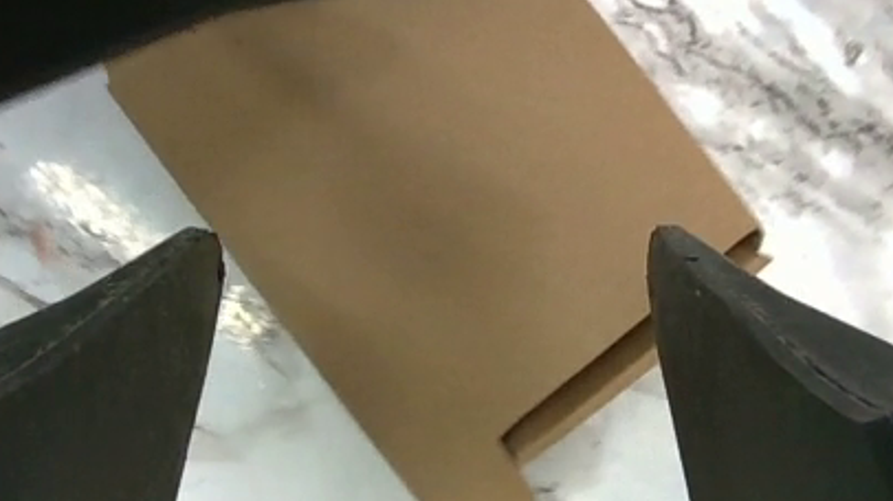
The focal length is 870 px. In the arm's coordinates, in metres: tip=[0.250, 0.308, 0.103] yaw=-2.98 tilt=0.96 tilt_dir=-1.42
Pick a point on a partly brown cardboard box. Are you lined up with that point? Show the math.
Partly brown cardboard box: at (432, 159)
Where the gripper would land if lowered straight down: (435, 236)
Offset right in the picture: about 0.000 m
Offset up in the picture: about 0.018 m
Picture right, in the arm's axes = (cos(yaw), sin(yaw)) = (cos(-2.98), sin(-2.98)) = (-0.987, -0.161)
Picture up, in the arm's axes = (-sin(yaw), cos(yaw)) = (0.161, -0.987)
Move = offset right * picture right + offset up * picture up = 0.000 * (-0.987, -0.161) + 0.018 * (0.161, -0.987) = (0.003, -0.018) m
Target = tip + move = (0.250, 0.308) + (0.003, -0.018) = (0.253, 0.290) m
Length of the move = sqrt(0.003^2 + (-0.018)^2) = 0.018 m
Lined up (within 0.02 m)? 0.018 < 0.02, so yes
